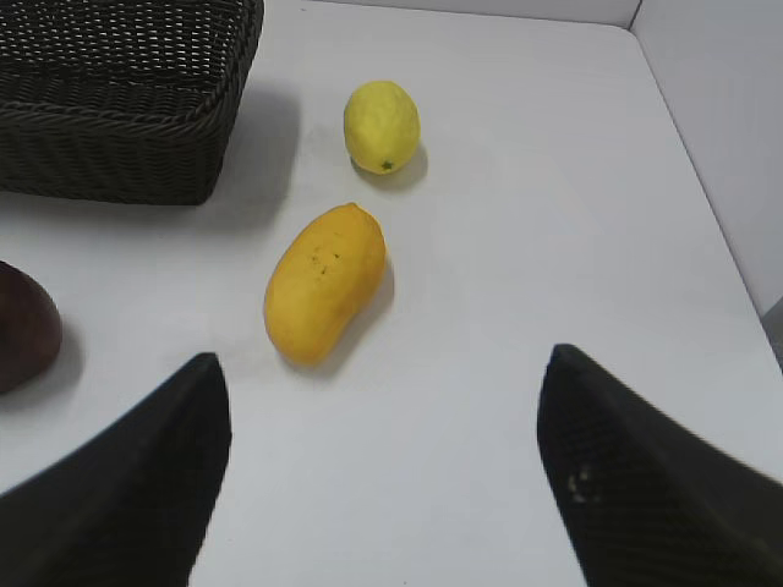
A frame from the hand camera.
Input: What left-right shift would put the TCP in line with the basket at <122, 136> in millimetres?
Output: 163 mm left.
Input: Would the hand remain short of the apple at <26, 332> following a 400 mm forward move along its axis?
Output: No.
Input: Is the apple at <26, 332> sitting left or right of the fingertips?
Output: Left.
Input: How much approach distance remains between the fingertips and the basket at <122, 136> in millimetres?
Output: 290 mm.
